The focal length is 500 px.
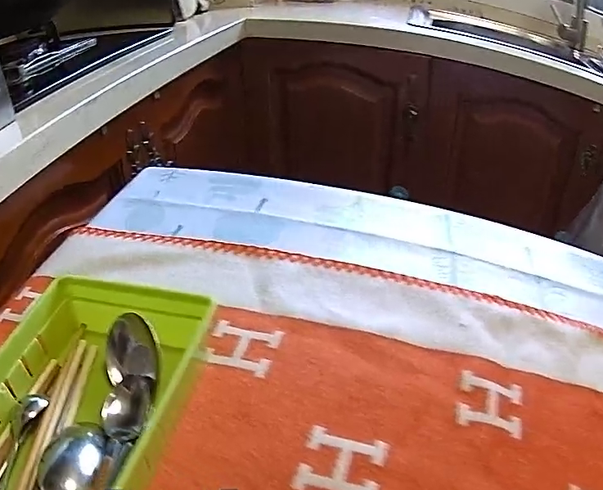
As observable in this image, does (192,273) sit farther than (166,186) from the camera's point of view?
No

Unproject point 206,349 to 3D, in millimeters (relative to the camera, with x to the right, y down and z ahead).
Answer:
(-64, 71, 328)

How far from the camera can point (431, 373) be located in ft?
1.06

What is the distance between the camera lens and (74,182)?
0.52 m

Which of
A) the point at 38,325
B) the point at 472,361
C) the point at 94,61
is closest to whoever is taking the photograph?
the point at 38,325

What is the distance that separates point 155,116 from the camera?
676 mm

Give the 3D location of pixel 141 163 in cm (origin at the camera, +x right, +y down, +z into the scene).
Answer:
(-21.1, -11.7, 65.7)

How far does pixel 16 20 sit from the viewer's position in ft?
1.97

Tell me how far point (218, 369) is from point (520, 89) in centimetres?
81.4

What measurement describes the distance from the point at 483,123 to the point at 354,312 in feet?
2.28

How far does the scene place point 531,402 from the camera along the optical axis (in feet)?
1.02

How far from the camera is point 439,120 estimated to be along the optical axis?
932 mm

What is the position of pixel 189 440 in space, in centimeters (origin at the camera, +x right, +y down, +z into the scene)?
(-6.3, 11.3, 26.9)

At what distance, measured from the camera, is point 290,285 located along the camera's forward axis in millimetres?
390

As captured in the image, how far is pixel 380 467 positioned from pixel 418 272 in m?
0.20

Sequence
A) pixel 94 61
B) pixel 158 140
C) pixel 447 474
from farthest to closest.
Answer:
pixel 158 140 → pixel 94 61 → pixel 447 474

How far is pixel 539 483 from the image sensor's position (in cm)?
26.0

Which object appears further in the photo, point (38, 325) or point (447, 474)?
point (38, 325)

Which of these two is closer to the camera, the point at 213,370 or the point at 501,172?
the point at 213,370

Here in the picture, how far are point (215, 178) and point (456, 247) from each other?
263 mm

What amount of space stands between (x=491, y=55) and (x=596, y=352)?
25.49 inches

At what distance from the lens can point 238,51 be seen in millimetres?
938

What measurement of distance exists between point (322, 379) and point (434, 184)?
0.77 metres
